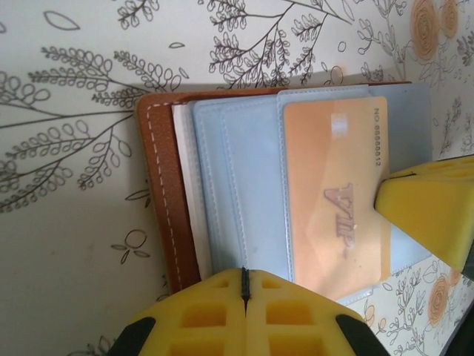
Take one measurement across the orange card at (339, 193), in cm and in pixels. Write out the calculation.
Real span: about 8.4 cm
Edges: (334, 100), (346, 295)
Apparent span = sqrt((346 - 334)^2 + (295 - 100)^2) = 195 px
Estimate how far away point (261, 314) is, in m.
0.064
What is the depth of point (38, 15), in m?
0.065
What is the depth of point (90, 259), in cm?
7.6
